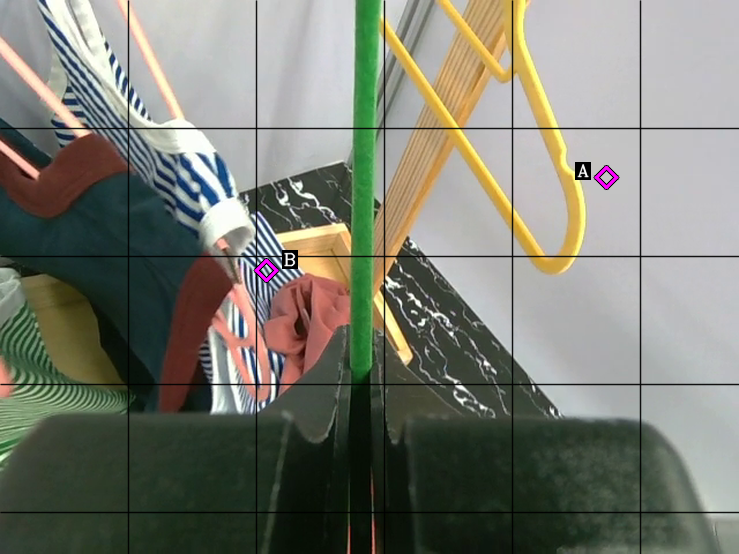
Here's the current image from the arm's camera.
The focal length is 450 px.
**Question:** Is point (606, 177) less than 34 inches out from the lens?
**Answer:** Yes

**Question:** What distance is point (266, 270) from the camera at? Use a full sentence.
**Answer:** From the viewpoint of this photo, point (266, 270) is 24 inches away.

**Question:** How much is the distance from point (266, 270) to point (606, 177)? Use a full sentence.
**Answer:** The real-world distance between point (266, 270) and point (606, 177) is approximately 18 inches.

